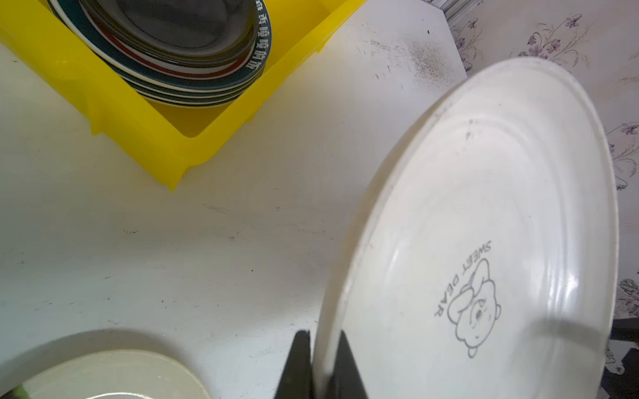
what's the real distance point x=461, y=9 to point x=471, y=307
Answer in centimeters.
They're about 77.1 centimeters apart.

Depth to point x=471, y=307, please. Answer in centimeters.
The camera is 14.9 centimeters from point x=471, y=307.

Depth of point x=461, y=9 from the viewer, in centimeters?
About 69.1 centimeters from the camera.

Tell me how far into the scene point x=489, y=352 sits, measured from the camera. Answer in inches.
Close to 6.3 inches.

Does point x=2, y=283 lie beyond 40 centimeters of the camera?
no

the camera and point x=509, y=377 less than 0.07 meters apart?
no

